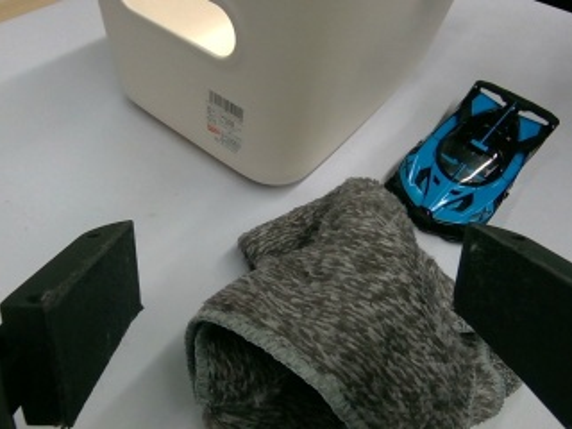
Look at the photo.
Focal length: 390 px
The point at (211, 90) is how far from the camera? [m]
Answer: 0.211 m
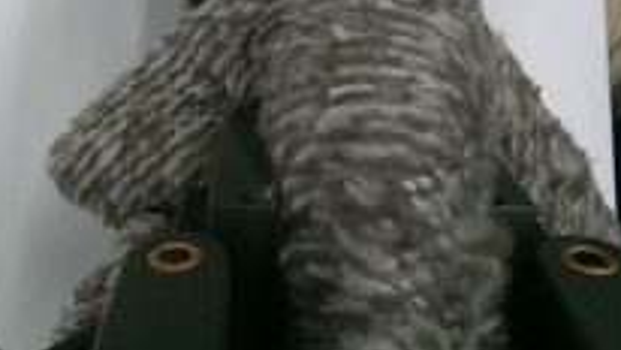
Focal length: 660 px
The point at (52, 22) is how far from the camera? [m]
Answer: 0.178 m
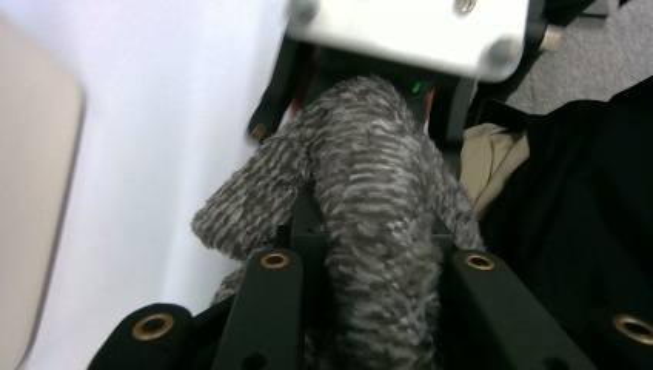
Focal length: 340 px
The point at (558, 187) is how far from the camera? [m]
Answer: 0.324 m
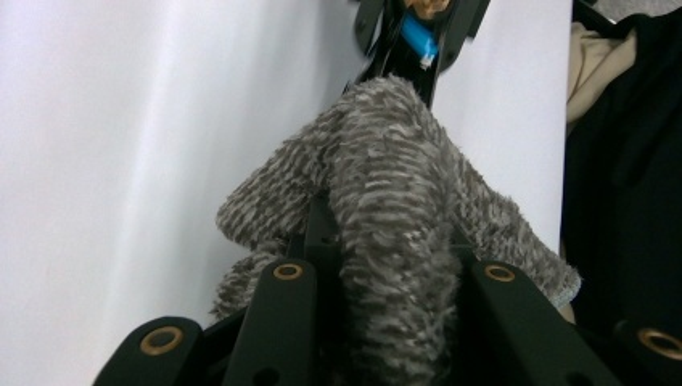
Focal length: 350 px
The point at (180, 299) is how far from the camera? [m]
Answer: 0.176 m
